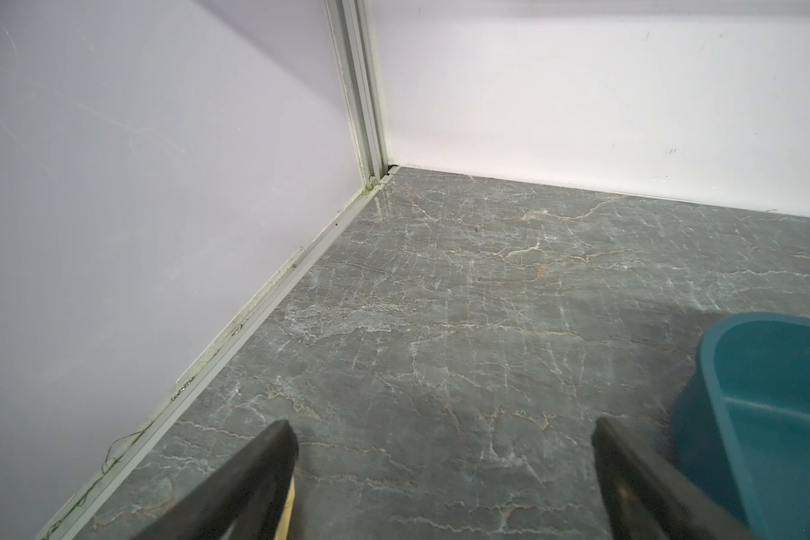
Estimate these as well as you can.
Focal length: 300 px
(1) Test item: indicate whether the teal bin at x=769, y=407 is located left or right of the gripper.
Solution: Right.
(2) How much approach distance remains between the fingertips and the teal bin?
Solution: 6.4 centimeters.
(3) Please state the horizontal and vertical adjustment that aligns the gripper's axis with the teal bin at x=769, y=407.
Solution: Right: 20.2 centimeters, down: 6.6 centimeters.
